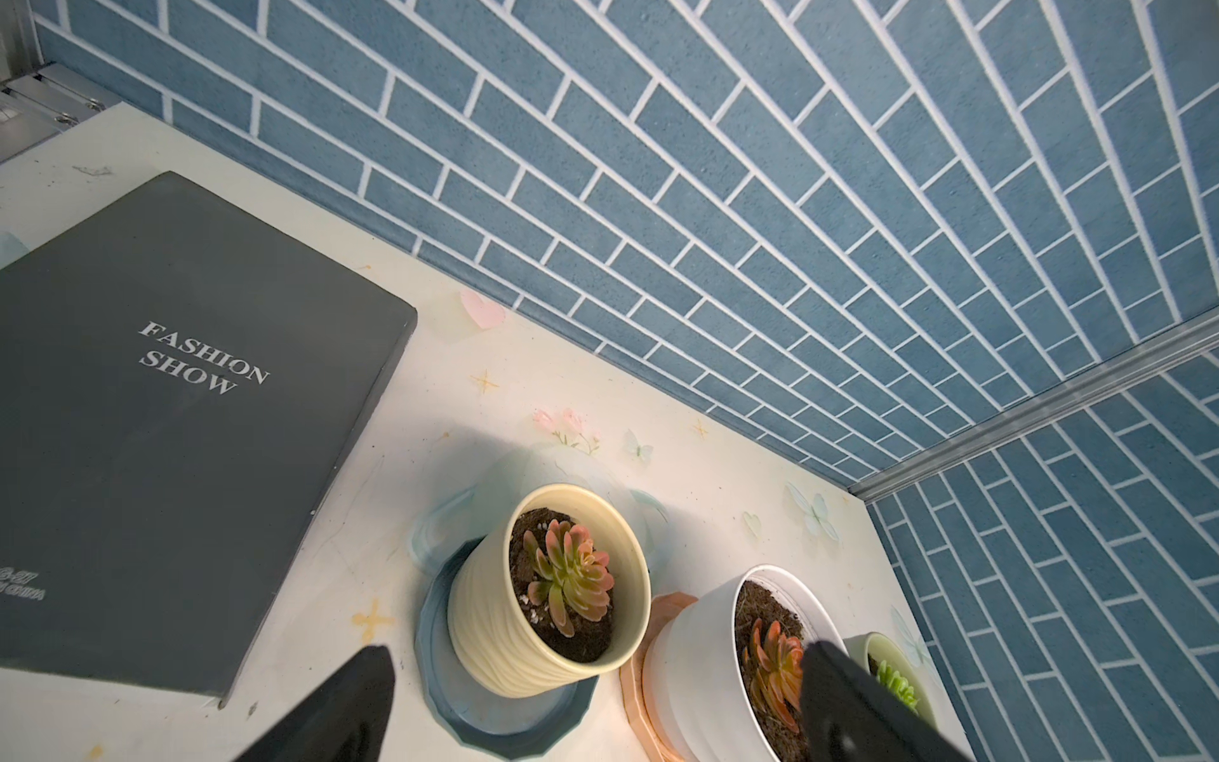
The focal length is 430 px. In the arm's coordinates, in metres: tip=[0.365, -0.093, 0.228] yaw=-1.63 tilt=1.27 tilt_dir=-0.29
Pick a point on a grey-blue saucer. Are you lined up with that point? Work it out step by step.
Grey-blue saucer: pixel (514, 728)
Where the gripper would land if lowered straight down: (355, 744)
Offset right in the picture ≈ 0.093 m
Offset up in the picture ≈ 0.013 m
Picture right, in the arm's axes = (cos(yaw), sin(yaw)) = (cos(-1.63), sin(-1.63)) = (-0.059, -0.998)
Picture up, in the arm's axes = (-sin(yaw), cos(yaw)) = (0.998, -0.059)
Move = offset right × picture right + offset up × picture up = 0.093 × (-0.059, -0.998) + 0.013 × (0.998, -0.059) = (0.007, -0.094) m
New position = tip + move = (0.365, -0.093) + (0.007, -0.094) = (0.372, -0.187) m
Length of the move = √(0.007² + (-0.094)²) = 0.094 m
Lined up (within 0.02 m)? 0.094 ≥ 0.02, so no
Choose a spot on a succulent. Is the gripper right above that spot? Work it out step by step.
Succulent: pixel (578, 583)
Where the gripper would land if lowered straight down: (355, 744)
Offset right in the picture ≈ 0.078 m
Offset up in the picture ≈ 0.069 m
Picture right, in the arm's axes = (cos(yaw), sin(yaw)) = (cos(-1.63), sin(-1.63)) = (-0.059, -0.998)
Picture up, in the arm's axes = (-sin(yaw), cos(yaw)) = (0.998, -0.059)
Move = offset right × picture right + offset up × picture up = 0.078 × (-0.059, -0.998) + 0.069 × (0.998, -0.059) = (0.064, -0.082) m
New position = tip + move = (0.365, -0.093) + (0.064, -0.082) = (0.429, -0.175) m
Length of the move = √(0.064² + (-0.082)²) = 0.104 m
Lined up (within 0.02 m)? 0.104 ≥ 0.02, so no
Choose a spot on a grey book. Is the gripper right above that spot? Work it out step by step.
Grey book: pixel (200, 353)
Where the gripper would land if lowered straight down: (355, 744)
Offset right in the picture ≈ -0.155 m
Offset up in the picture ≈ 0.169 m
Picture right, in the arm's axes = (cos(yaw), sin(yaw)) = (cos(-1.63), sin(-1.63)) = (-0.059, -0.998)
Picture up, in the arm's axes = (-sin(yaw), cos(yaw)) = (0.998, -0.059)
Move = offset right × picture right + offset up × picture up = -0.155 × (-0.059, -0.998) + 0.169 × (0.998, -0.059) = (0.178, 0.145) m
New position = tip + move = (0.365, -0.093) + (0.178, 0.145) = (0.543, 0.052) m
Length of the move = √(0.178² + 0.145²) = 0.230 m
Lined up (within 0.02 m)? 0.230 ≥ 0.02, so no
